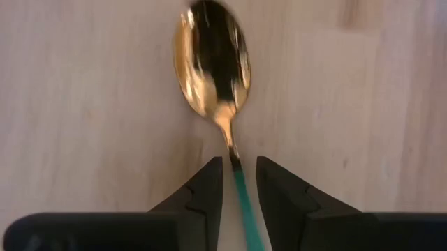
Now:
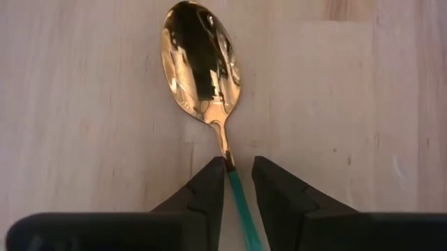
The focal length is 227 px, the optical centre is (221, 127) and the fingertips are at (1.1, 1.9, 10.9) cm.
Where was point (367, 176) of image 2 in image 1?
[359, 177]
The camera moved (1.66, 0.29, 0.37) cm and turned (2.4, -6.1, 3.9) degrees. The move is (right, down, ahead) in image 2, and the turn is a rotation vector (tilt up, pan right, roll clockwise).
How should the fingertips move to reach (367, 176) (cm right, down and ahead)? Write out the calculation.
Same point in image 1: (359, 177)
Lens distortion: small
With the camera's turn undone = (359, 177) rotated by (-2.4, 6.1, -3.9) degrees = (400, 180)
Parallax in x = 400 - 367 = 33 px
Pixels from centre = 400 - 221 = 179 px
Depth = (focal length · move right - pixels from centre · move ahead) / parallax = (227 · 1.66 - 179 · 0.37) / 33 = (376.82 - 66.23) / 33 = 310.59 / 33 = 9.4 cm
Right of the camera ≈ 6.2 cm
Down from the camera ≈ 2.1 cm
Offset = (right, down, depth) - fingertips = (6.2, 2.1, 9.4) - (1.1, 1.9, 10.9) = (5.1, 0.2, -1.5) cm
Between the fingers? no
